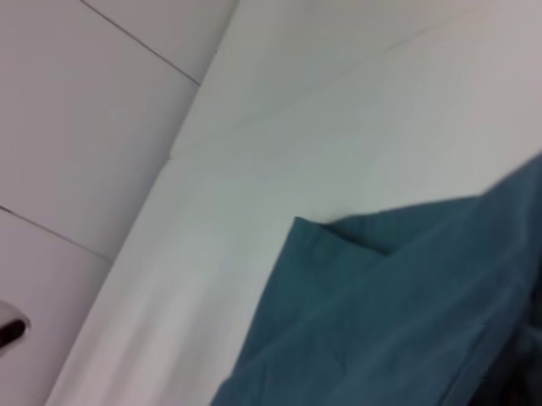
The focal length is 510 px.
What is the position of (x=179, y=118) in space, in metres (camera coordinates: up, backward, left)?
(0.175, -1.035, 0.193)

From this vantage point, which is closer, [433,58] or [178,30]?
[433,58]

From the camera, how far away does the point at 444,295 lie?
11.28 inches

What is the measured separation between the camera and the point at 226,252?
1.889 feet

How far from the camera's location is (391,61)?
19.88 inches

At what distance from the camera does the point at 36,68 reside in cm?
89.1

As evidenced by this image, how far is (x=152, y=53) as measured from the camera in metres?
1.008

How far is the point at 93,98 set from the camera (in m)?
0.944

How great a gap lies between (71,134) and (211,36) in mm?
362

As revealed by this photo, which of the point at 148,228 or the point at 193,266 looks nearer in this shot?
the point at 193,266

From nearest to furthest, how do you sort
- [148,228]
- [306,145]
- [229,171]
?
1. [306,145]
2. [229,171]
3. [148,228]

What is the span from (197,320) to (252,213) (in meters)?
0.130

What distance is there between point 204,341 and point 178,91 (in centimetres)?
65.0

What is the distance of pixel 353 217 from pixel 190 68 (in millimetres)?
745

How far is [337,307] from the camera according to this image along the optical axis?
1.137 ft

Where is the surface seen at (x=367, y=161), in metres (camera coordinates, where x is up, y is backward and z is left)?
(0.039, -0.450, -0.080)

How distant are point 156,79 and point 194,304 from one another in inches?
22.95

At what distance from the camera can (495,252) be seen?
28.0cm

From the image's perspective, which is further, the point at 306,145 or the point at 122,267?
the point at 122,267

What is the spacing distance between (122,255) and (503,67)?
2.250 feet

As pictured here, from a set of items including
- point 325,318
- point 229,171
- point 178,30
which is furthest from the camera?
point 178,30

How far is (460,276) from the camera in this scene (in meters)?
0.287

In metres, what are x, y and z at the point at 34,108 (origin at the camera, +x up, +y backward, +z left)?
(0.167, -0.888, 0.414)
